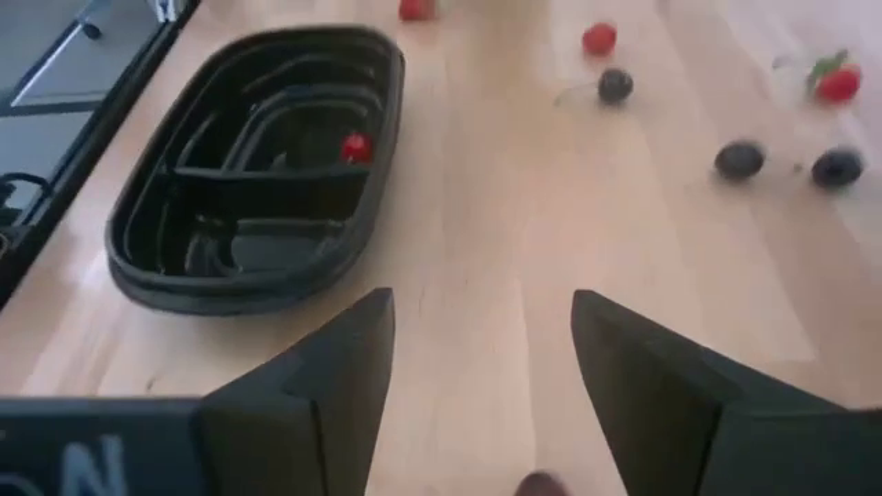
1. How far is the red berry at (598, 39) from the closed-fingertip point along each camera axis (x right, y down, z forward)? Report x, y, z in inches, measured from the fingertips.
(4.7, -7.6, 10.2)
